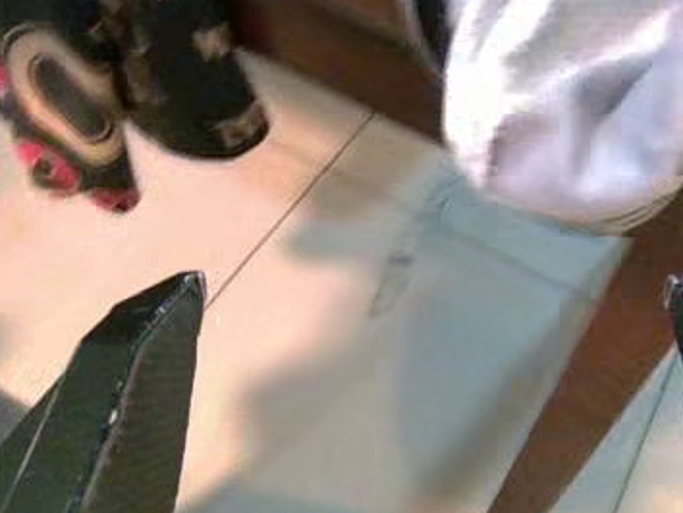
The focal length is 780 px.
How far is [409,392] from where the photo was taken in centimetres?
89.6

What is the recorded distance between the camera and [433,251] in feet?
3.31

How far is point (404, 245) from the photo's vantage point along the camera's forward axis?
3.336ft

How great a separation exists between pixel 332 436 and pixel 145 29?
581 mm

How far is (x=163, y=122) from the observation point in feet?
1.45

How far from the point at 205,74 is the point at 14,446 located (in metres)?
0.35

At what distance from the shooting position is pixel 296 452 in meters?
0.86

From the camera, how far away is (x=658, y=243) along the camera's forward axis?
31.2cm

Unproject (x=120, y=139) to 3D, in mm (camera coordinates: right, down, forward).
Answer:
(-141, -75, 498)

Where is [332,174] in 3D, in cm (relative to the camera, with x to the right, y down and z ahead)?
(-1.2, -11.6, 108.7)

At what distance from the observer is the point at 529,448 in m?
0.52

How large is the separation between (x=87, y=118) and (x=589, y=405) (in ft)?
1.10

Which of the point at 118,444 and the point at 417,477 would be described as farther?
the point at 417,477

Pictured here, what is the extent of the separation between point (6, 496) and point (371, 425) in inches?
32.33

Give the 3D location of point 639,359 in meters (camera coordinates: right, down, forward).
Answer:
(0.147, 0.050, 0.382)

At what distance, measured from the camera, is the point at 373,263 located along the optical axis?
3.279 ft

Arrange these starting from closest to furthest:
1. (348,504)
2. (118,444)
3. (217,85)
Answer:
(118,444) < (217,85) < (348,504)

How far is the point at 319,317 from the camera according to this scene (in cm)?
95.3

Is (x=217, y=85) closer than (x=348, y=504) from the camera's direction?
Yes

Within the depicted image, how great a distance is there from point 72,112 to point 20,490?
0.42 metres

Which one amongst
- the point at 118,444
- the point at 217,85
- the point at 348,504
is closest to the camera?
the point at 118,444

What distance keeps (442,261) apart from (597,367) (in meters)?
0.59
